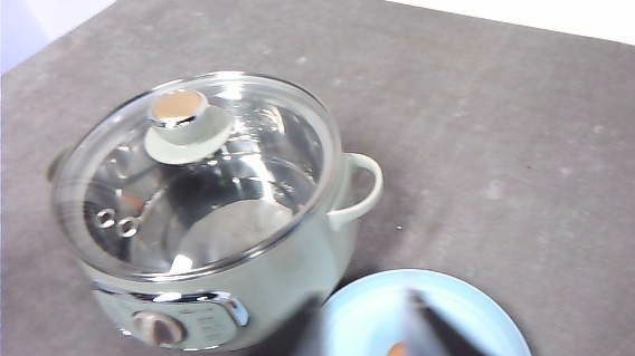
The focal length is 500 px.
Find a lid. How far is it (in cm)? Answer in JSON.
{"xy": [199, 172], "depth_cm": 53.0}
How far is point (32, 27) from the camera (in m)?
1.397
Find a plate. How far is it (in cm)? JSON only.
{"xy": [361, 316], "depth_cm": 46.2}
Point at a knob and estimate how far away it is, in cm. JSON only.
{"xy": [158, 328], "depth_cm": 38.8}
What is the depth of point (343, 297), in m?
0.464
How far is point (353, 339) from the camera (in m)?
0.451
